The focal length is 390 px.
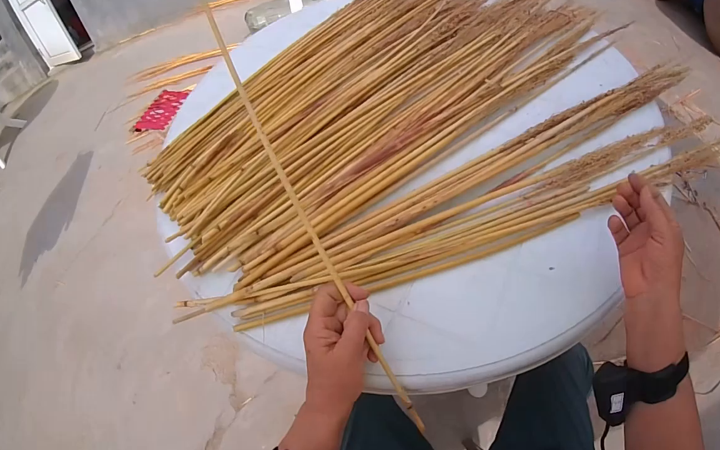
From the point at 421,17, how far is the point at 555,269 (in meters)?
0.552

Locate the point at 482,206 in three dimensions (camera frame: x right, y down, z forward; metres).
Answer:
(0.148, -0.021, 0.447)

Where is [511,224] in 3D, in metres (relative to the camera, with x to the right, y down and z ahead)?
(0.178, 0.001, 0.429)

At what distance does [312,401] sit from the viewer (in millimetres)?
324

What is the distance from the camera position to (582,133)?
1.558 feet

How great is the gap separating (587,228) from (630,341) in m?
0.160

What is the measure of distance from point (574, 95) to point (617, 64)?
0.176m

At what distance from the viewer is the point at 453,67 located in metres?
0.579

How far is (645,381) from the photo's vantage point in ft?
0.886

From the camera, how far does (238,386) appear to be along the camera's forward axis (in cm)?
107.8

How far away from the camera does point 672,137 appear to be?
1.468 feet

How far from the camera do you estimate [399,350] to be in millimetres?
386

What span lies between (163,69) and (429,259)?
8.100 feet

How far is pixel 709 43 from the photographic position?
163.9 cm

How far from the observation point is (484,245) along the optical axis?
42.2 centimetres

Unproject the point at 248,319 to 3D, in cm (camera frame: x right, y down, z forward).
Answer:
(-13.1, 11.2, 42.7)

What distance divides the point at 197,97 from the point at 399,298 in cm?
54.7

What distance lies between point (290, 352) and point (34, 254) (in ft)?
6.623
